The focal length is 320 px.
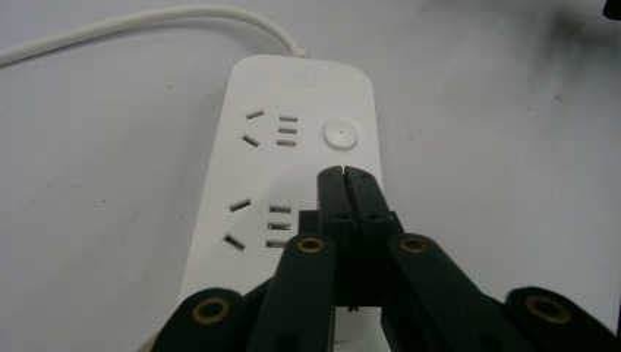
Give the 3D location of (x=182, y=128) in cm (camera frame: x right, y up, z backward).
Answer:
(-6.6, 2.4, -16.2)

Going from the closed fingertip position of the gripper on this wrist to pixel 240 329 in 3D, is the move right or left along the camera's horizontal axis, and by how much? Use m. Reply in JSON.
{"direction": "left", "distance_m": 0.022}

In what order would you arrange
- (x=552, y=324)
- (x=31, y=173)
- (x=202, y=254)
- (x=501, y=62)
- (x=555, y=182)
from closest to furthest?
(x=552, y=324) → (x=202, y=254) → (x=31, y=173) → (x=555, y=182) → (x=501, y=62)

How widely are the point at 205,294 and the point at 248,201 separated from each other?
0.180ft

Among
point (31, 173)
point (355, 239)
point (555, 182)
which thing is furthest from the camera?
point (555, 182)

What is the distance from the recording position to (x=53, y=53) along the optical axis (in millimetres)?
176

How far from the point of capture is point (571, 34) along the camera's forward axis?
0.253m

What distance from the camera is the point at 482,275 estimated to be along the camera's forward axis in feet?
0.468

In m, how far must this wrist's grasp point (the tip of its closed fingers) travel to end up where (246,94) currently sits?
0.062

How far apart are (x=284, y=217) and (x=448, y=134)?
120mm

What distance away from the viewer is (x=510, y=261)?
148 mm

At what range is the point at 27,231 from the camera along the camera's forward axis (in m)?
0.128

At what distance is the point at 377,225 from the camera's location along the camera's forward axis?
0.254ft

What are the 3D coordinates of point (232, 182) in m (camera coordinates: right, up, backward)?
(-0.029, -0.002, -0.116)

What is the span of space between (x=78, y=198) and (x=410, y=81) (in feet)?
0.624

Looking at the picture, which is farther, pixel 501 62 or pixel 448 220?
pixel 501 62

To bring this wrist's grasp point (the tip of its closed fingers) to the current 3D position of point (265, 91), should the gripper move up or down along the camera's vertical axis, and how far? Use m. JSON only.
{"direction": "up", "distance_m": 0.045}

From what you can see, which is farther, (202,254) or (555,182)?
(555,182)

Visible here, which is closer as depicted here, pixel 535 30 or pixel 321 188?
pixel 321 188

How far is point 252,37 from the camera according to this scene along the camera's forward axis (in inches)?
7.99

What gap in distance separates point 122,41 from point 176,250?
0.445 ft

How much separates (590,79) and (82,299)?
0.327 metres

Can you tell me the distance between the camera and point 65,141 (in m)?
0.150

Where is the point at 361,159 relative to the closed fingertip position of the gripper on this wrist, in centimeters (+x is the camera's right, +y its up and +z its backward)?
(1.1, 1.4, -1.6)

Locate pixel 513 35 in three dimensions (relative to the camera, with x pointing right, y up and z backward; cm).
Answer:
(15.5, 10.7, -24.2)

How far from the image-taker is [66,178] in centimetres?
14.1

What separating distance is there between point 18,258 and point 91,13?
0.153m
